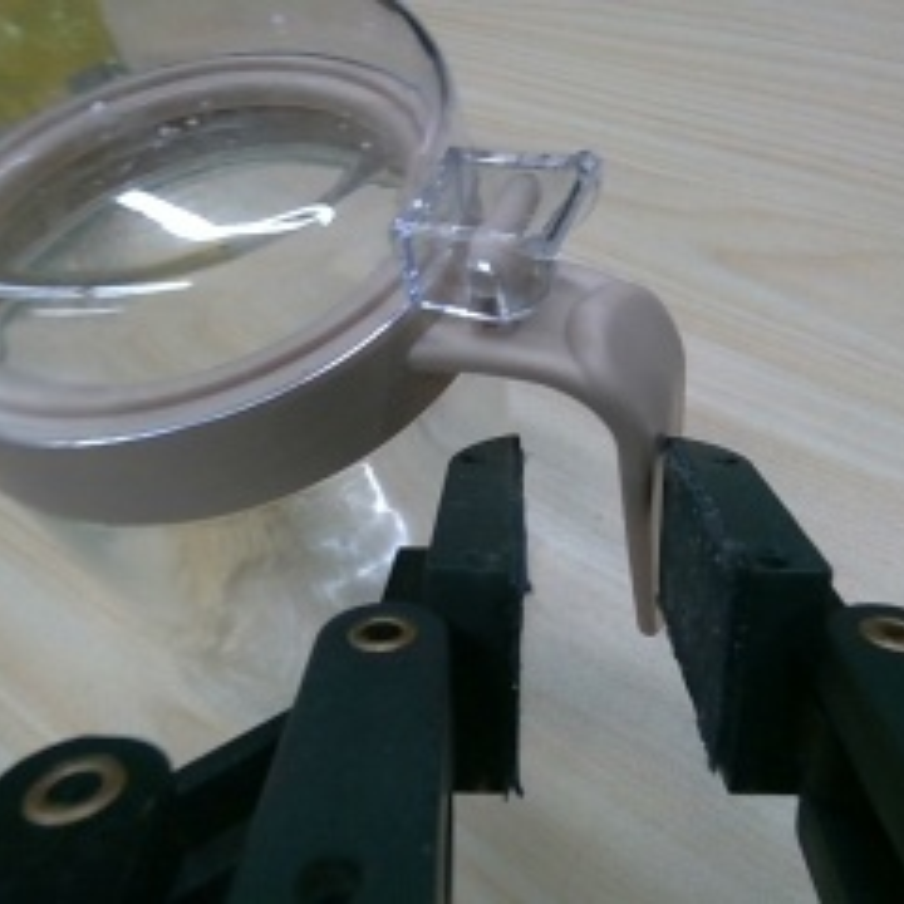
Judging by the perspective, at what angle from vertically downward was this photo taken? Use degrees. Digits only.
38
